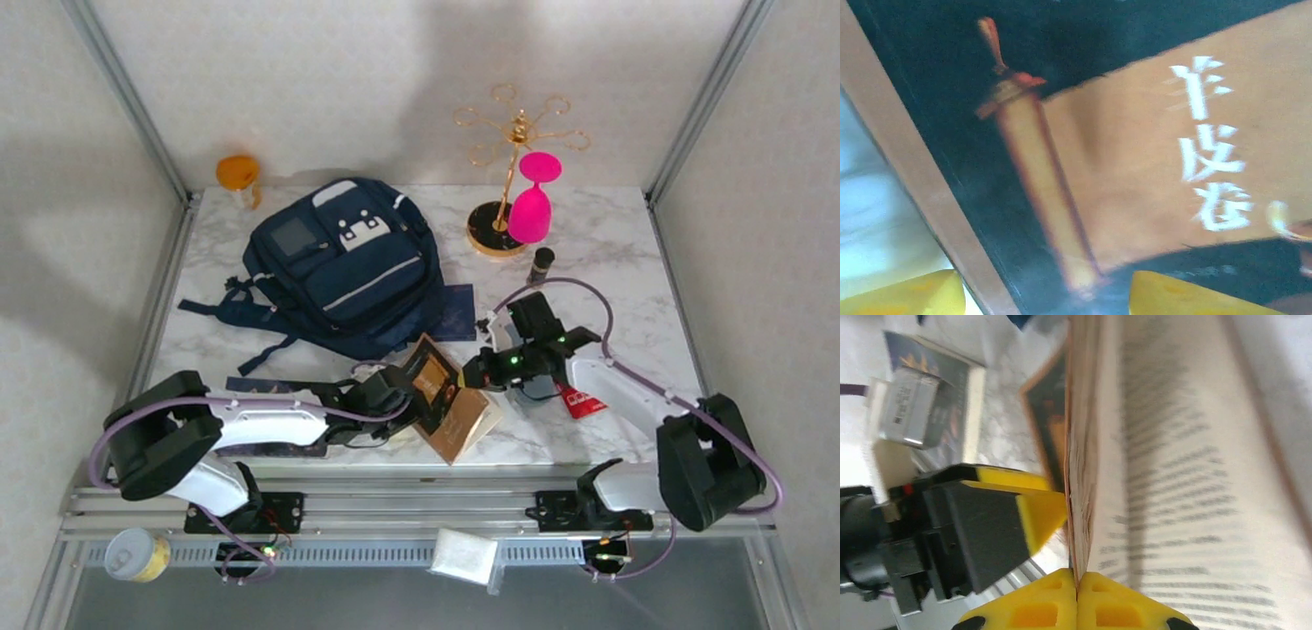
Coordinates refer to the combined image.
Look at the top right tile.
The alignment correction needed for the book seen at (1137, 170) in the gripper's own frame is 1 inch right and 1 inch up.
